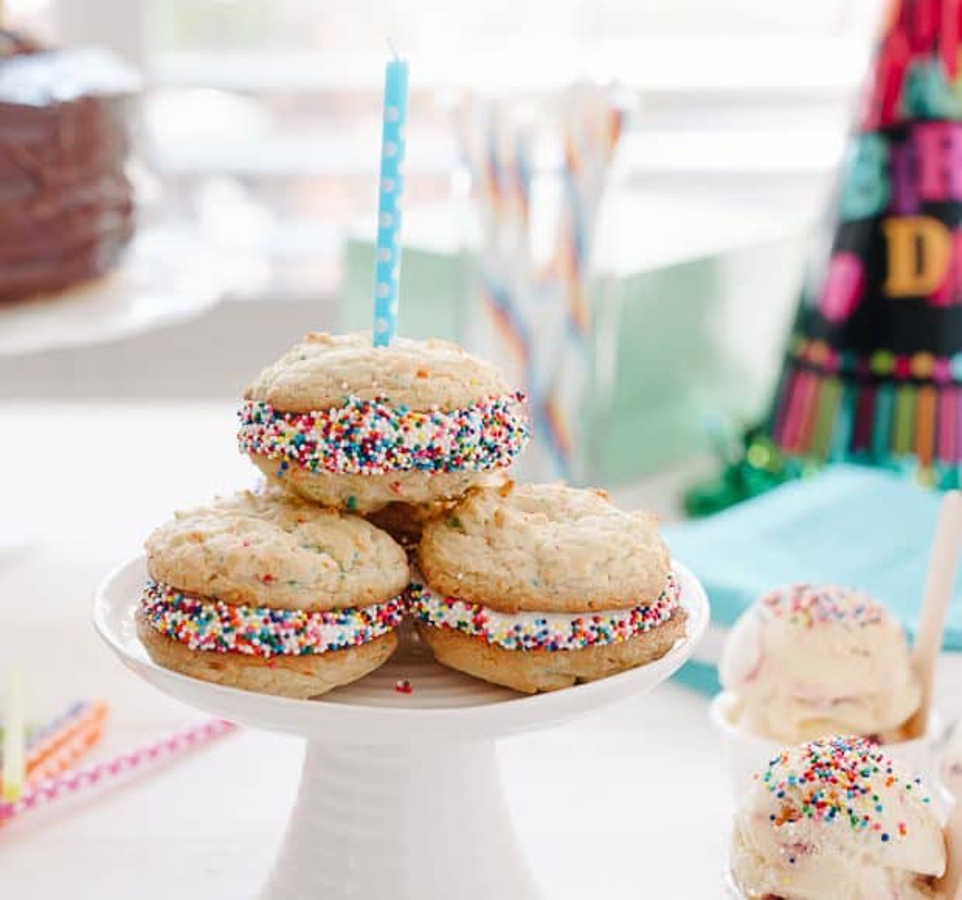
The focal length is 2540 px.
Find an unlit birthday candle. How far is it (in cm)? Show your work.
Location: (390, 204)
Opposite edges: (384, 343), (396, 55)
Size in pixels = sqrt((396 - 384)^2 + (343 - 55)^2) = 288 px
True size ≈ 6.7 cm
Depth = focal length * true size / size in pixels = 2540 * 6.7 / 288 = 59.1 cm
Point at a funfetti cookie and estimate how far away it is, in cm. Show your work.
Location: (379, 421)
Opposite edges: (242, 421), (525, 424)
Size in pixels = sqrt((525 - 242)^2 + (424 - 421)^2) = 283 px
True size ≈ 6.2 cm
Depth = focal length * true size / size in pixels = 2540 * 6.2 / 283 = 55.6 cm
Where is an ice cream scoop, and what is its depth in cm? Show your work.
Location: (837, 827)
Opposite edges: (736, 824), (941, 830)
Size in pixels = sqrt((941 - 736)^2 + (830 - 824)^2) = 205 px
True size ≈ 4.6 cm
Depth = focal length * true size / size in pixels = 2540 * 4.6 / 205 = 57.0 cm
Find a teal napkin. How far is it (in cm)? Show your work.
Location: (821, 543)
Opposite edges: (672, 546), (930, 540)
Size in pixels = sqrt((930 - 672)^2 + (546 - 540)^2) = 258 px
True size ≈ 8.2 cm
Depth = focal length * true size / size in pixels = 2540 * 8.2 / 258 = 80.7 cm
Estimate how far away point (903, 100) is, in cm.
87.9
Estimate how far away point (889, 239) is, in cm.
87.9
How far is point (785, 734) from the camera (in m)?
0.664
